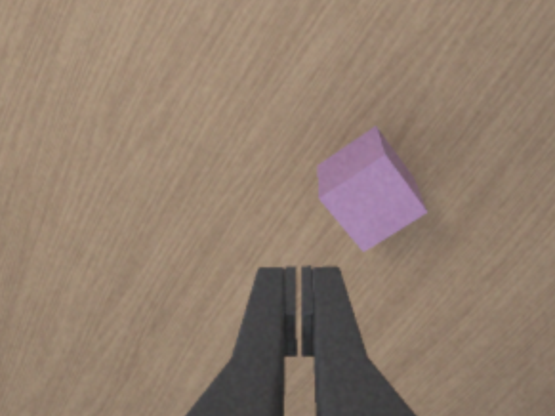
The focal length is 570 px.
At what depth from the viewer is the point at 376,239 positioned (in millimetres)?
237

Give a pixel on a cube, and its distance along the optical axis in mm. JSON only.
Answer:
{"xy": [369, 189], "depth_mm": 226}

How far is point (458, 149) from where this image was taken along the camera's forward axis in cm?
25.0

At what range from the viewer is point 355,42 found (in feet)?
0.753

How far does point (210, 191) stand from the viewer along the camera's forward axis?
0.266m

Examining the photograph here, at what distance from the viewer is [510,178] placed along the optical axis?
256 mm
